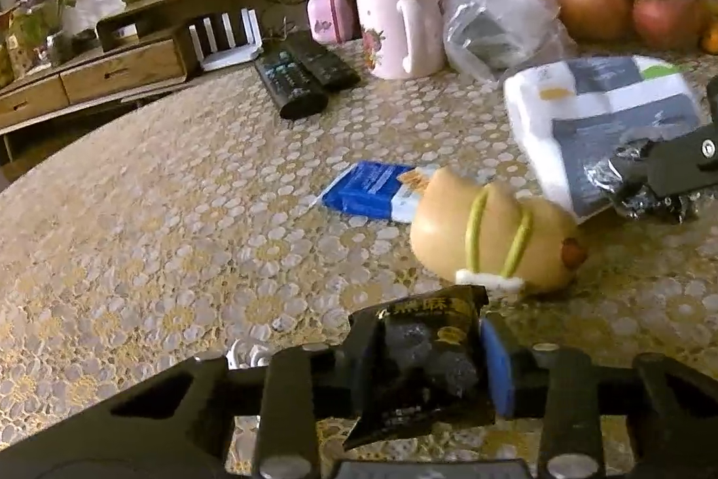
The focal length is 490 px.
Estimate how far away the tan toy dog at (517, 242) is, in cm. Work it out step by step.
True size ≈ 7.4 cm
Endpoints: (415, 216), (583, 260)
Apparent size = √((583 - 415)² + (260 - 216)²) = 174 px
Depth = focal length × true size / apparent size = 490 × 7.4 / 174 = 20.8 cm
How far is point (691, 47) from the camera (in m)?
0.469
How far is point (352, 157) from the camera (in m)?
0.343
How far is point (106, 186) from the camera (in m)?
0.351
